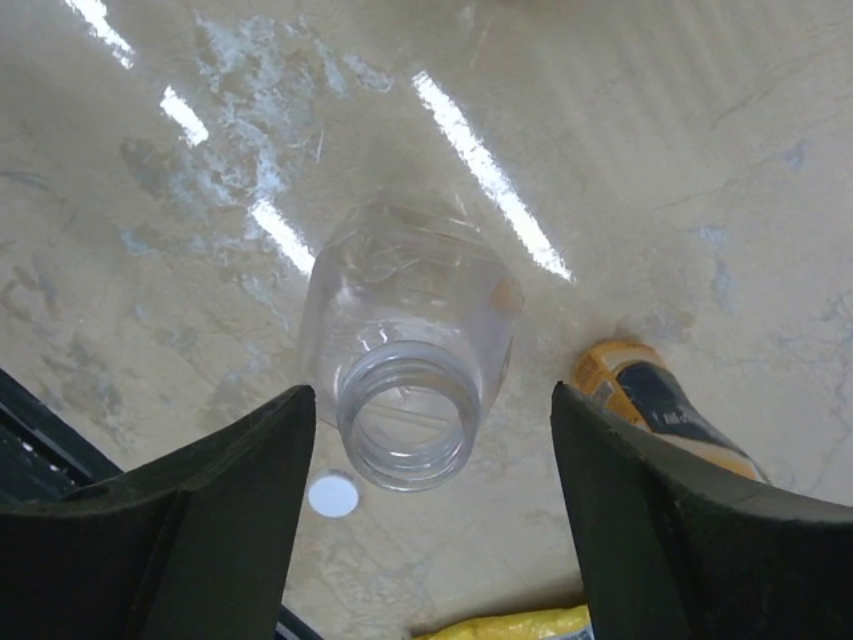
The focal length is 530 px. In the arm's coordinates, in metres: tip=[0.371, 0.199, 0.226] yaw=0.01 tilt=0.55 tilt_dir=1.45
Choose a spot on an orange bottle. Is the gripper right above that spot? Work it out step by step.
Orange bottle: at (660, 399)
Spot straight below the gripper: (432, 391)
Offset right in the picture ≈ 0.139 m
Offset up in the picture ≈ -0.071 m
Picture right, in the arm's axes = (cos(yaw), sin(yaw)) = (cos(0.01), sin(0.01)) = (1.000, 0.010)
Picture up, in the arm's axes = (-sin(yaw), cos(yaw)) = (-0.010, 1.000)
Move = offset right * picture right + offset up * picture up = 0.139 * (1.000, 0.010) + (-0.071) * (-0.010, 1.000) = (0.140, -0.070) m
Target = tip + move = (0.371, 0.199) + (0.140, -0.070) = (0.511, 0.129) m
Length of the move = sqrt(0.140^2 + (-0.070)^2) = 0.157 m
Lined up (within 0.02 m)? 0.157 >= 0.02, so no
